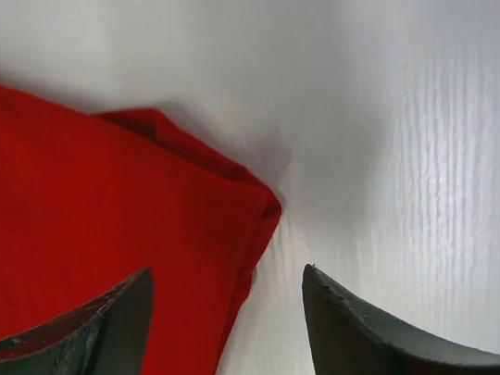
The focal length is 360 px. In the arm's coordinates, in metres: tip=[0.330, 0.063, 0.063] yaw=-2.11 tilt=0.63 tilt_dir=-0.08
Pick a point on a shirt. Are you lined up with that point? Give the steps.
Shirt: at (81, 213)
Spot straight below the gripper: (251, 245)
Offset right in the image ≈ -0.095 m
Offset up in the image ≈ 0.009 m
Image right, in the arm's axes = (cos(yaw), sin(yaw)) = (cos(-2.11), sin(-2.11)) = (-0.513, -0.858)
Image up, in the arm's axes = (-sin(yaw), cos(yaw)) = (0.858, -0.513)
Move = offset right · image right + offset up · image up = -0.095 · (-0.513, -0.858) + 0.009 · (0.858, -0.513) = (0.056, 0.077) m
Goal = tip + move = (0.330, 0.063) + (0.056, 0.077) = (0.386, 0.140) m
Length of the move = √(0.056² + 0.077²) = 0.095 m
Lined up (within 0.02 m)? 0.095 ≥ 0.02, so no
